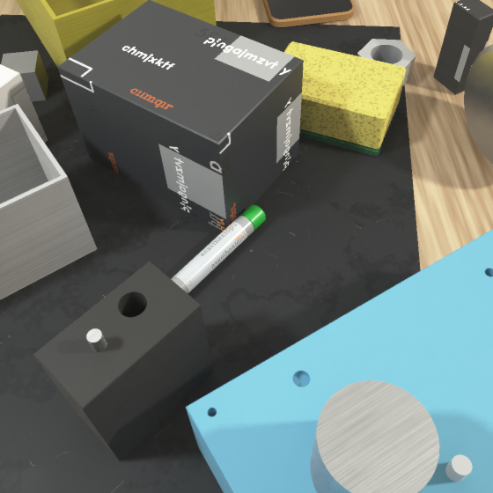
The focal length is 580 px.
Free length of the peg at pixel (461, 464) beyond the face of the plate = 1.0 centimeters
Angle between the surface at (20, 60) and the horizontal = 0°
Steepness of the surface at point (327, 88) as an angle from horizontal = 0°
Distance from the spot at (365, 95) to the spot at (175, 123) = 14.5 centimeters
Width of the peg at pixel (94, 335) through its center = 0.6 centimeters
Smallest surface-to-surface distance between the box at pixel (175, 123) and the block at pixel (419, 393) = 11.1 centimeters
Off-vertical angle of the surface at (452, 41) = 0°
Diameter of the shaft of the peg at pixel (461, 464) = 0.8 centimeters
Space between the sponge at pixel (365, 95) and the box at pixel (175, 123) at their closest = 1.0 centimeters
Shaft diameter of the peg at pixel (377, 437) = 4.2 centimeters
